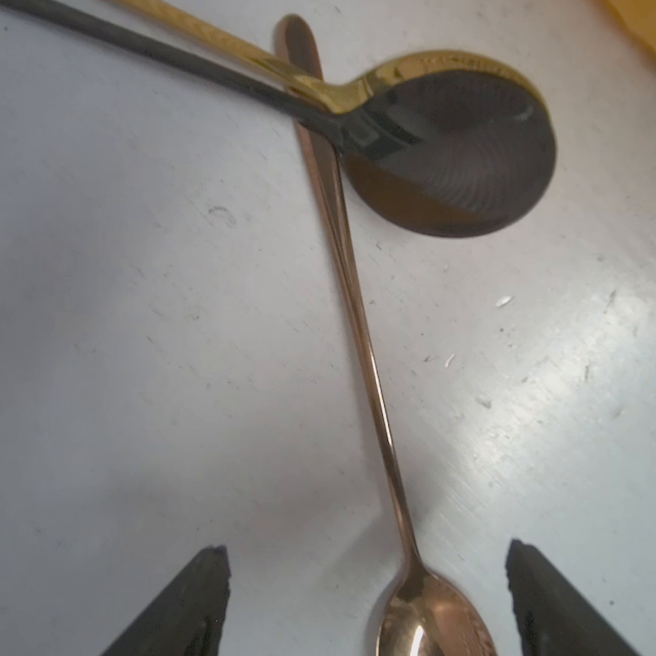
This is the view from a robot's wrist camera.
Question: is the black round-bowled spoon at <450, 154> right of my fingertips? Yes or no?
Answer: yes

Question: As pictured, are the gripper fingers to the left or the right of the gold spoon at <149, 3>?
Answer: right

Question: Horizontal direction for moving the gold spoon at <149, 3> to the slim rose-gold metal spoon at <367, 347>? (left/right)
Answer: right

